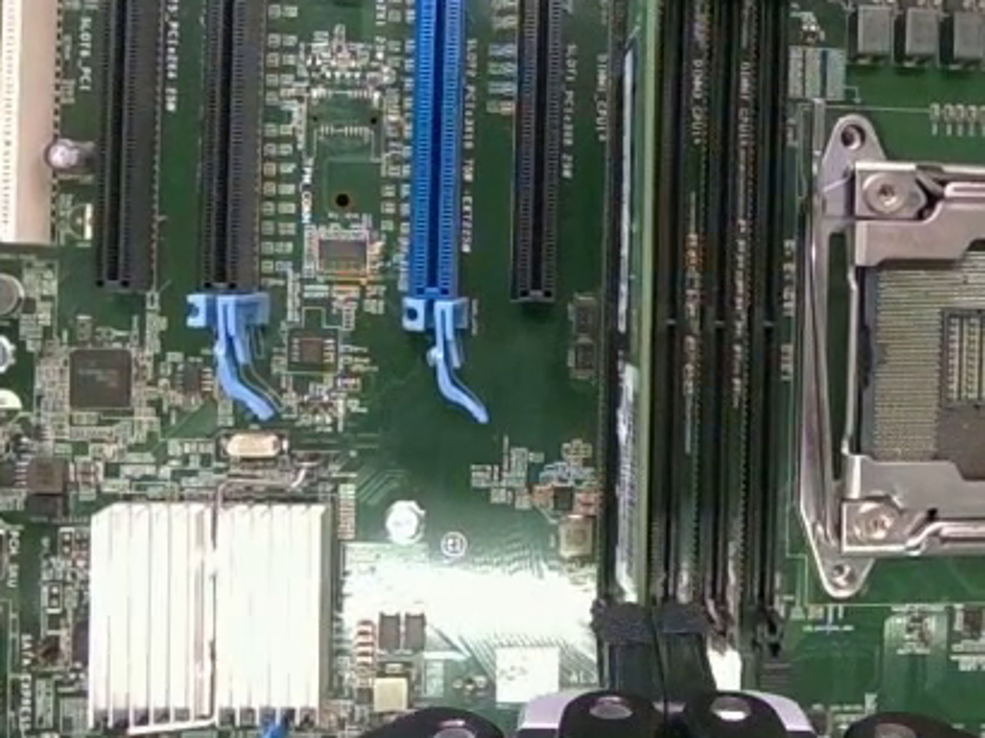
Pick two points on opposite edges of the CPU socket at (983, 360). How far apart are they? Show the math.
Physical size ~ 8.3 cm
Opposite edges: (983, 168), (983, 554)
Size in the image = 554 - 168 = 386 px
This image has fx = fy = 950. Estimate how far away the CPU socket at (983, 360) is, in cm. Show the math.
Depth = focal length * physical size / size in the image = 950 * 8.3 / 386 = 20.4 cm
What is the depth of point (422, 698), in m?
0.196
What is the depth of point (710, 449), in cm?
19.9
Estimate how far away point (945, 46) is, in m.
0.204
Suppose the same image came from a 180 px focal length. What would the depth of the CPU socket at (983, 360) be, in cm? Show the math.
Depth = focal length * physical size / size in the image = 180 * 8.3 / 386 = 3.9 cm
